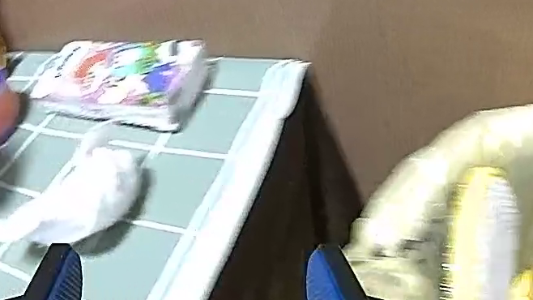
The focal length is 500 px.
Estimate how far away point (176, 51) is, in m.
0.29
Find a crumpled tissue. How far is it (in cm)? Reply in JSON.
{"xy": [83, 196], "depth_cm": 22.8}
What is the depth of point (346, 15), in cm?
27.4
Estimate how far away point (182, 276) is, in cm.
21.0
